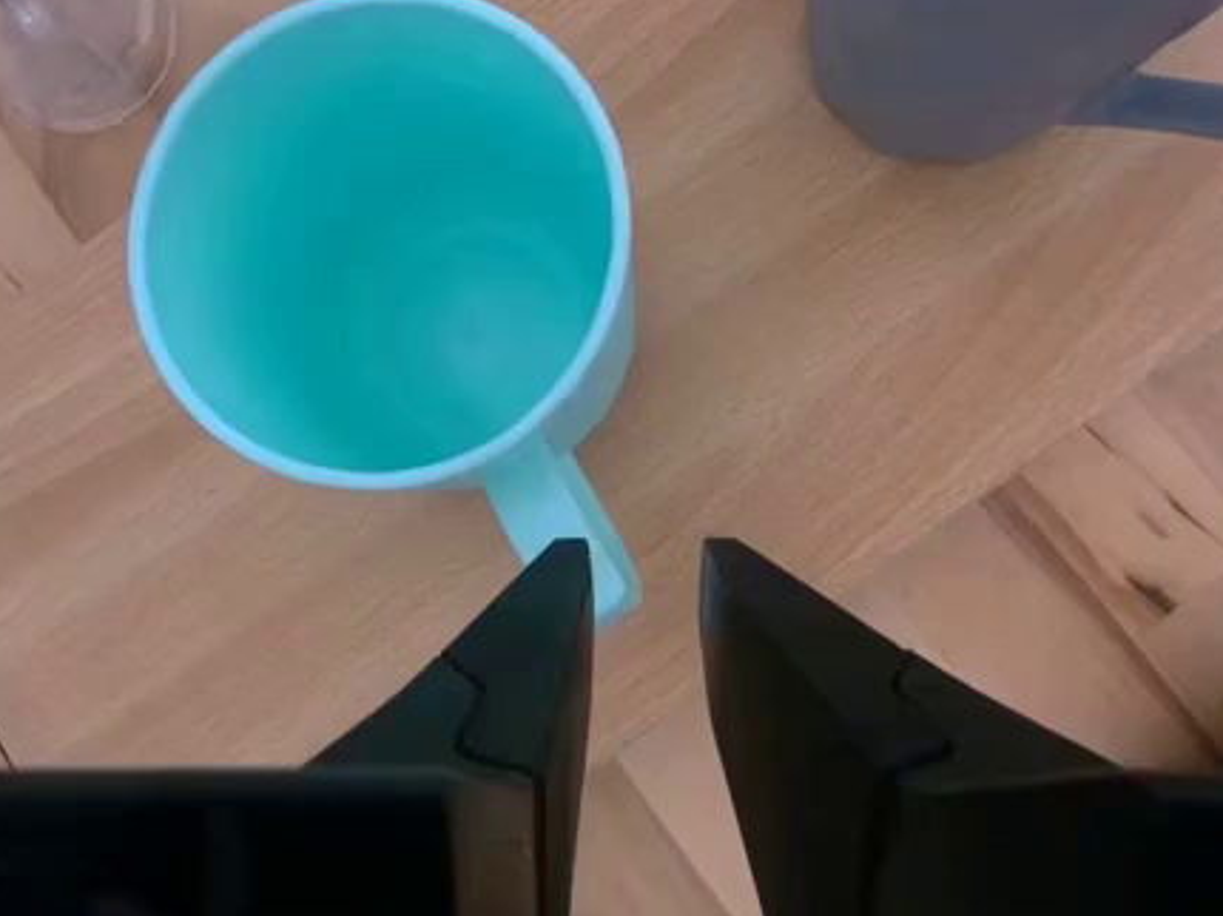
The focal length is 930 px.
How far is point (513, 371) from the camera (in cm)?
23.3
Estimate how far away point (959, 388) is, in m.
0.227
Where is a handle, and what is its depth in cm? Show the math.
Location: (541, 496)
Opposite edges: (522, 558), (604, 511)
Apparent span = √((604 - 522)² + (558 - 511)²) = 95 px
Physical span ≈ 1.6 cm
Depth = focal length × physical span / apparent span = 930 × 1.6 / 95 = 15.7 cm
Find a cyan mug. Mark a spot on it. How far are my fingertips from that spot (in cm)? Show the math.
Where the fingertips would meet: at (665, 575), depth ≈ 10.9 cm
Cyan mug: at (385, 285), depth ≈ 23.1 cm
Ahead = object depth - fingertip depth = 23.1 - 10.9 = 12.2 cm
Right of the fingertips ≈ -5.8 cm
Down from the fingertips ≈ -5.1 cm
Straight-line distance = √(ahead² + right² + down²) = √(12.2² + (-5.8)² + (-5.1)²) = 14.4 cm
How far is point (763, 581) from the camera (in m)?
0.094
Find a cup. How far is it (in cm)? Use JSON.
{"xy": [996, 1], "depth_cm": 14.9}
